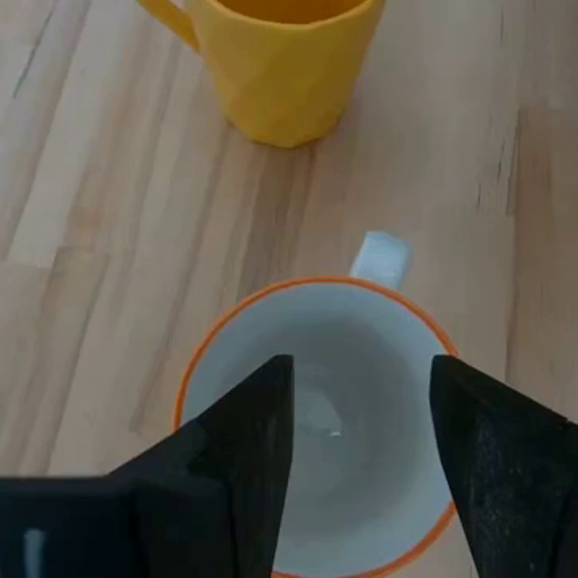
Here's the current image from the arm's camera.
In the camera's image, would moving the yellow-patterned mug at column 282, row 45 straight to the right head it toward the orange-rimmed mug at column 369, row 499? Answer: Yes.
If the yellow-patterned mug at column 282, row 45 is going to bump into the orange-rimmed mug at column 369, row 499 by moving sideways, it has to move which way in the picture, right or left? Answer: Right.
